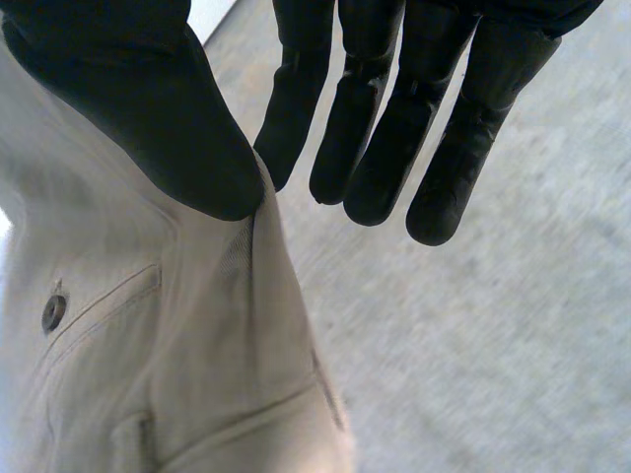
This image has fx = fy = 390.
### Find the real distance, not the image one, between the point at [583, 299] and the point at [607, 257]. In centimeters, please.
The distance is about 7.1 centimeters.

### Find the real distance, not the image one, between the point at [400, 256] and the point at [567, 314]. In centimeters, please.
The distance is about 26.6 centimeters.

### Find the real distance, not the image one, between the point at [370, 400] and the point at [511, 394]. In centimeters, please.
The distance is about 22.6 centimeters.

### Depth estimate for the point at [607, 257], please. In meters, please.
The camera is 0.572 meters from the point at [607, 257].

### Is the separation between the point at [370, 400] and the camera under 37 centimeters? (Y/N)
N

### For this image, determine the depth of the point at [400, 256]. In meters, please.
0.690 meters, roughly.

